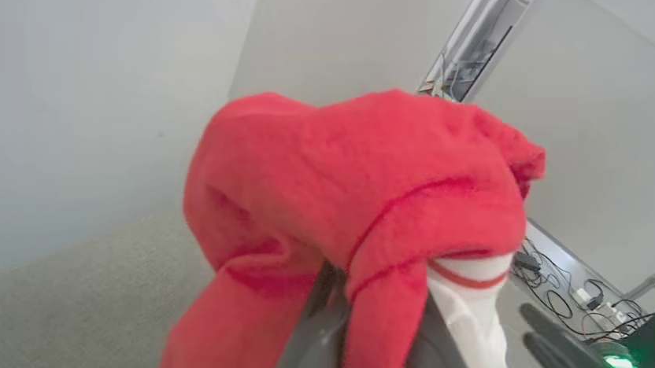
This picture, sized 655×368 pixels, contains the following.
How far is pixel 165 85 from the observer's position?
1.467ft

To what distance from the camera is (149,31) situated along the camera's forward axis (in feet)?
1.283

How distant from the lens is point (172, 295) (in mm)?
329

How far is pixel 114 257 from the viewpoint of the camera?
0.341 meters

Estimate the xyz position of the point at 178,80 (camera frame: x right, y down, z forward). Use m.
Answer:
(-0.166, -0.116, 0.455)

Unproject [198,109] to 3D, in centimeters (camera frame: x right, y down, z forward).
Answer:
(-16.0, -9.4, 50.7)

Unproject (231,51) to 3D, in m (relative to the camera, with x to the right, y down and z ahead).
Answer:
(-0.116, -0.163, 0.491)

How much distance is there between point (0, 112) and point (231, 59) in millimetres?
242

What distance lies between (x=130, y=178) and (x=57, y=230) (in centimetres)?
9.2

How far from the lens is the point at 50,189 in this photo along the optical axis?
0.413 m

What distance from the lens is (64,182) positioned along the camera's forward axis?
1.381 feet

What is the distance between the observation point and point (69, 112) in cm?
37.9

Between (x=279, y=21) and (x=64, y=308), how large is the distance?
40.2 centimetres

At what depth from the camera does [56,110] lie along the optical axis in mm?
368

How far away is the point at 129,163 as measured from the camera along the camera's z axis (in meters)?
0.474

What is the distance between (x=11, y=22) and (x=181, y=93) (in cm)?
18.2
